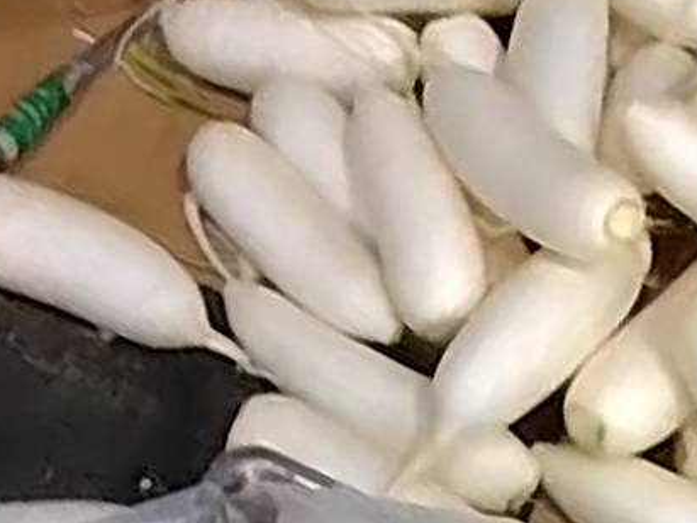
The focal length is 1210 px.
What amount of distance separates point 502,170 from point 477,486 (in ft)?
0.524

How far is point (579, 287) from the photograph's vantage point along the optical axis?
0.601m

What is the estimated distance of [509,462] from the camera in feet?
2.026

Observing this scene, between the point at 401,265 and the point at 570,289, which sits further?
the point at 401,265

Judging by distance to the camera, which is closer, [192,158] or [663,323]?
[663,323]

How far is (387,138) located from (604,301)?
14.9 centimetres

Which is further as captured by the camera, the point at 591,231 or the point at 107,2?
the point at 107,2

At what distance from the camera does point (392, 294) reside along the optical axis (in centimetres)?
66.2

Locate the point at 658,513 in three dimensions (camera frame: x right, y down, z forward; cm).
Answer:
(15.0, 12.2, 59.5)

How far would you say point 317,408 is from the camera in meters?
0.622

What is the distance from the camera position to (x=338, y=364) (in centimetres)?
64.7

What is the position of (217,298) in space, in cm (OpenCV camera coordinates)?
(-7.6, 2.1, 70.4)

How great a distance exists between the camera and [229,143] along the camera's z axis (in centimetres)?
72.7

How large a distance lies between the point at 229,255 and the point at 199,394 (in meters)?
0.102

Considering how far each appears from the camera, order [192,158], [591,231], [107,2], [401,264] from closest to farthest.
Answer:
[591,231] < [401,264] < [192,158] < [107,2]

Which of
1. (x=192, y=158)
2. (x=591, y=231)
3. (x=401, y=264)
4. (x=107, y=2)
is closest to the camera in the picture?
(x=591, y=231)

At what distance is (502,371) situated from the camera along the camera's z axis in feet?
1.975

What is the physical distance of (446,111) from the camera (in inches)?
25.93

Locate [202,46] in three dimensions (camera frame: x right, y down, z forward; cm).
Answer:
(-9.7, -14.2, 81.0)

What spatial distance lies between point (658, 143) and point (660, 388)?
0.127m

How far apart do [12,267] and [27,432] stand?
0.307ft

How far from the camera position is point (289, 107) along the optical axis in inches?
29.83

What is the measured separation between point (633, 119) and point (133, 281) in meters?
0.281
